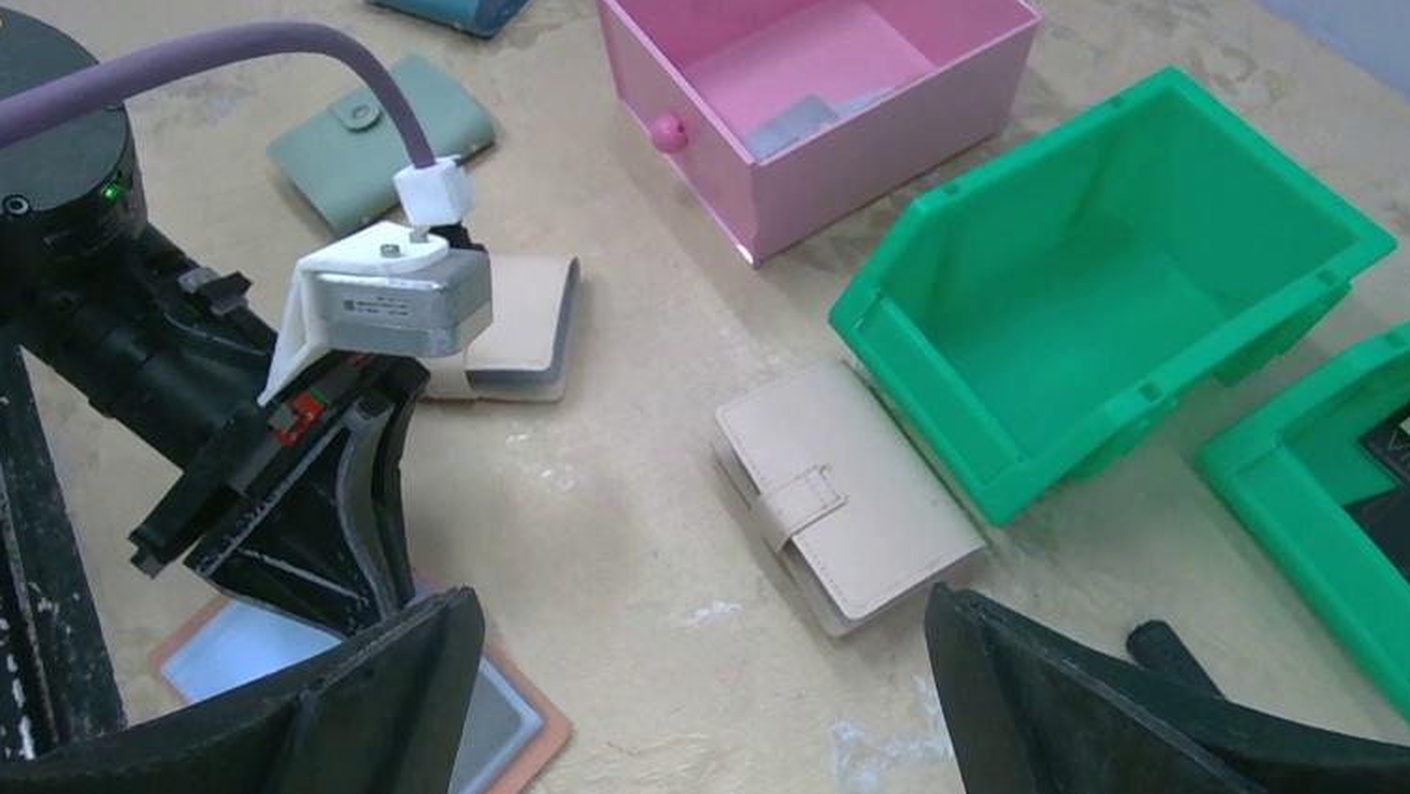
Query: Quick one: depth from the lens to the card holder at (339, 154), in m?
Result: 0.443 m
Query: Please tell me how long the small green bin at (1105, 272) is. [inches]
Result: 7.4 in
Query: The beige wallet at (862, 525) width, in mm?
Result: 103 mm
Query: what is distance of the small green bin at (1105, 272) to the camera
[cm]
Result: 40.3 cm
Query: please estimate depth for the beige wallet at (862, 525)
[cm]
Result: 32.3 cm
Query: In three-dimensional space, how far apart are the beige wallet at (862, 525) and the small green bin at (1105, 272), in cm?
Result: 19.6 cm
